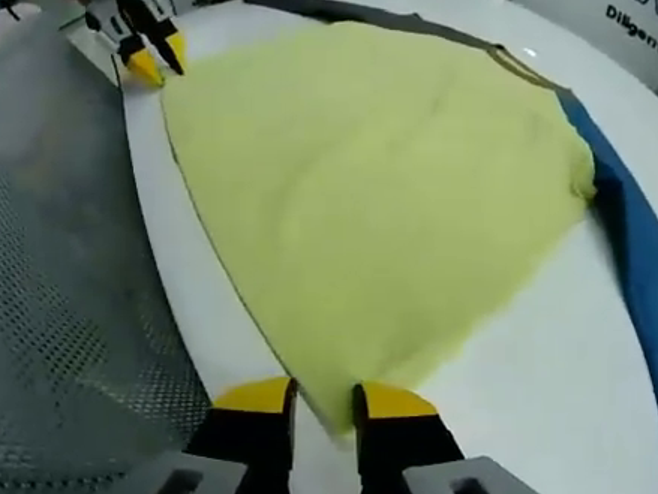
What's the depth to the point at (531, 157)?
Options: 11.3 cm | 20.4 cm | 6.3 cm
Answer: 20.4 cm
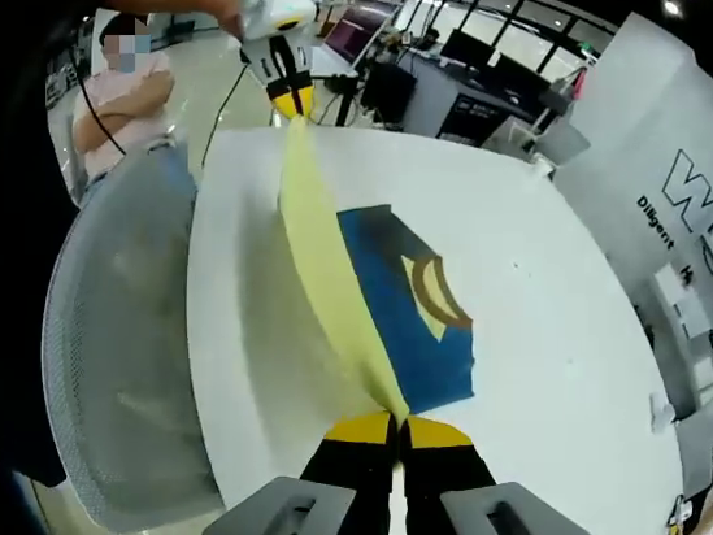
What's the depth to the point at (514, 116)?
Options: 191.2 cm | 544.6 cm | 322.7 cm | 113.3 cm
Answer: 191.2 cm
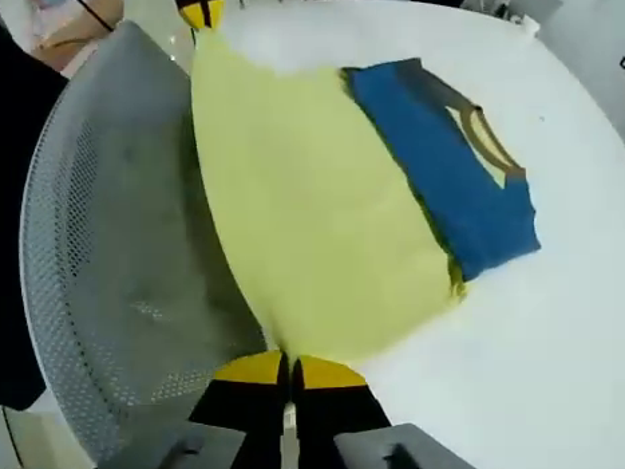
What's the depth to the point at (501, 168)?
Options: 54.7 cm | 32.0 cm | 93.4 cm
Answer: 32.0 cm
